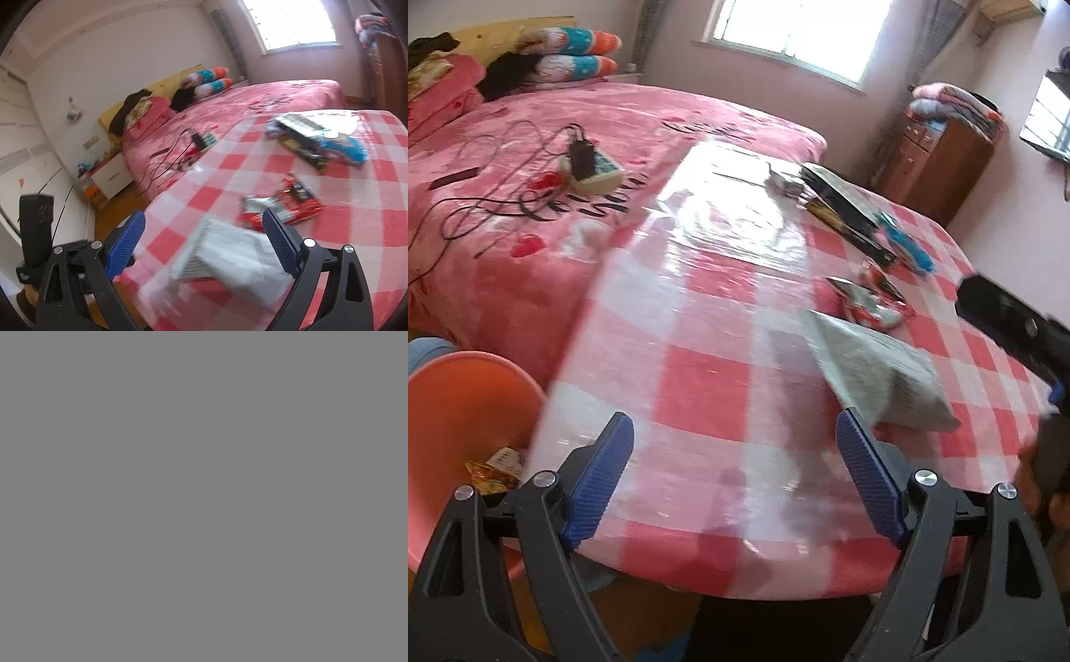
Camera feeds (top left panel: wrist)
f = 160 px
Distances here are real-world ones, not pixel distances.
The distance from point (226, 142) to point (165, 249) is 0.32 metres.
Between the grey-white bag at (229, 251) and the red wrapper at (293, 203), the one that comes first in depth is the grey-white bag.
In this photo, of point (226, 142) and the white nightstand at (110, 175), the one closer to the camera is point (226, 142).
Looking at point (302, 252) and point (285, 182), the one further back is point (285, 182).
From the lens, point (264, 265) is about 0.13 metres away.
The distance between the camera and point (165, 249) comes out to 0.23 metres.
